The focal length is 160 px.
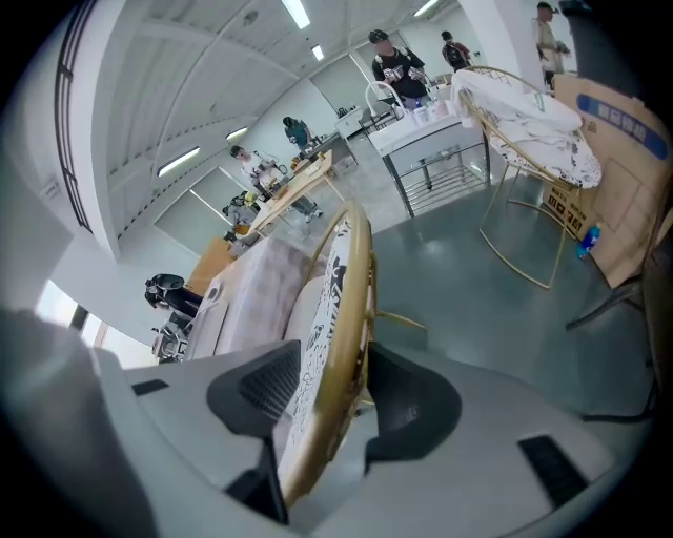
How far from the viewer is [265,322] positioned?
1.233ft

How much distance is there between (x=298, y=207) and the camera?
8.243ft

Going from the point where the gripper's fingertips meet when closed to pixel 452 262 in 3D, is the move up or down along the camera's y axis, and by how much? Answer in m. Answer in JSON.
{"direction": "up", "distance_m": 0.076}

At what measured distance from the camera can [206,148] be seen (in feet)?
10.04

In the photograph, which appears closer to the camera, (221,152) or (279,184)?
(279,184)

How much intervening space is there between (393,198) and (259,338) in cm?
190.0

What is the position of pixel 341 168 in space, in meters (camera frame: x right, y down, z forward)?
(0.133, -2.236, 3.274)

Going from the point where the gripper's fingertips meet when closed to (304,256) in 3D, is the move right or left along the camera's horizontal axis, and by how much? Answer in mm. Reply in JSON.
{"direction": "left", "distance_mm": 104}

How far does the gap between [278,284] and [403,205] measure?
62.60 inches

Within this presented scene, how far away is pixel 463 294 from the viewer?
611mm

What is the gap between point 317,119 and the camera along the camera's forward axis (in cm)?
399.1

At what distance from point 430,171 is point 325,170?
1.18m

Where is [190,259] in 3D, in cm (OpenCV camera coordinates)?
(-365.0, -19.0, 317.8)

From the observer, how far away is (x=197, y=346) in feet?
1.31

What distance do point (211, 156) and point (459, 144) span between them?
6806mm

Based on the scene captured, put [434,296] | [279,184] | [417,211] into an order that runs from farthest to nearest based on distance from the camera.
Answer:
[279,184]
[417,211]
[434,296]

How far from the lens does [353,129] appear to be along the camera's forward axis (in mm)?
4098

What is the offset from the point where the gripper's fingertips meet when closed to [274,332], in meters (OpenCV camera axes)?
(-0.153, 0.122, 0.281)

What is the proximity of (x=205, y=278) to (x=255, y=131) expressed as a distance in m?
4.96

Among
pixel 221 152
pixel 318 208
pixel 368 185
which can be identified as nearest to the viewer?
pixel 368 185

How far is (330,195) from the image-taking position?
110.81 inches

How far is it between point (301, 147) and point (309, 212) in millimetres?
1769

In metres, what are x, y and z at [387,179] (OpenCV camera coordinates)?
(0.732, -1.230, 2.002)

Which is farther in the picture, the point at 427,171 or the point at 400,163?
the point at 427,171

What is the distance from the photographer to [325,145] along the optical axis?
8.709 ft

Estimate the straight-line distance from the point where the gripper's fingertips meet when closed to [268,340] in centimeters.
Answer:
33.4

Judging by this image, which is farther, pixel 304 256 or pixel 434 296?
pixel 434 296
